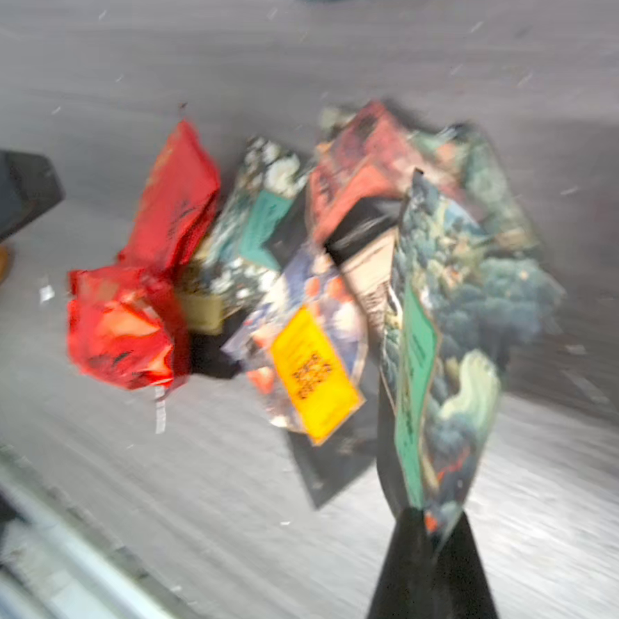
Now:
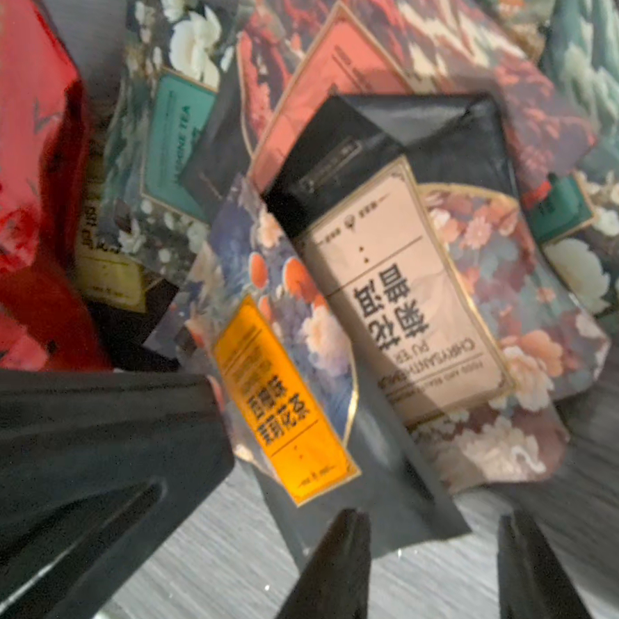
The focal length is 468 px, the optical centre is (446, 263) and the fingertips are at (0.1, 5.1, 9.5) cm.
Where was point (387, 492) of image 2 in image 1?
[376, 412]
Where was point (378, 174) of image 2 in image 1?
[383, 234]
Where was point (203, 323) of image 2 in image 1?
[268, 329]
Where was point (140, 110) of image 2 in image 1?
[242, 208]
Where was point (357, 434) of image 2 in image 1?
[363, 376]
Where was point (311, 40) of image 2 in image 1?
[351, 173]
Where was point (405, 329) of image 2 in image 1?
[391, 313]
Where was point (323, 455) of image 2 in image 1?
[340, 397]
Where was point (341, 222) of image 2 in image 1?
[362, 259]
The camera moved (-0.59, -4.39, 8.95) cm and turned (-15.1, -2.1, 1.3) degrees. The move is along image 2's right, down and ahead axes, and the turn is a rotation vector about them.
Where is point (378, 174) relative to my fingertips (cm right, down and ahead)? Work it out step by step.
In image 1: (383, 234)
Lens distortion: small
With the camera's turn undone = (383, 234) rotated by (15.1, 2.1, -1.3) degrees = (396, 107)
Parallax in y = 107 − 174 = -67 px
Pixels from centre = 107 − 263 = -156 px
Depth = (focal length × move down − pixels from centre × move ahead) ÷ parallax = (468 × (-4.39) − (-156) × 8.95) ÷ (-67) = (-2054.52 − (-1396.2)) ÷ (-67) = -658.32 ÷ (-67) = 9.8 cm
Right of the camera = (x − centre x) × depth ÷ focal length = (378 − 446) × 9.8 ÷ 468 = -1.4 cm
Down from the camera = (y − centre y) × depth ÷ focal length = (174 − 263) × 9.8 ÷ 468 = -1.9 cm
Offset = (right, down, depth) − fingertips = (-1.4, -1.9, 9.8) − (0.1, 5.1, 9.5) = (-1.5, -7.0, 0.3) cm
Between the fingers? no
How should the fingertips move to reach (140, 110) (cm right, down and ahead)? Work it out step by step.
In image 1: (242, 208)
Lens distortion: small
With the camera's turn undone = (242, 208) rotated by (15.1, 2.1, -1.3) degrees = (247, 83)
Parallax in x = 247 − 140 = 107 px
Pixels from centre = 247 − 446 = -199 px
Depth = (focal length × move right − pixels from centre × move ahead) ÷ parallax = (468 × (-0.59) − (-199) × 8.95) ÷ 107 = (-276.12 − (-1781.05)) ÷ 107 = 1504.93 ÷ 107 = 14.1 cm
Right of the camera ≈ -9.3 cm
Down from the camera ≈ -4.3 cm
Offset = (right, down, depth) − fingertips = (-9.3, -4.3, 14.1) − (0.1, 5.1, 9.5) = (-9.4, -9.4, 4.6) cm
Between the fingers? no
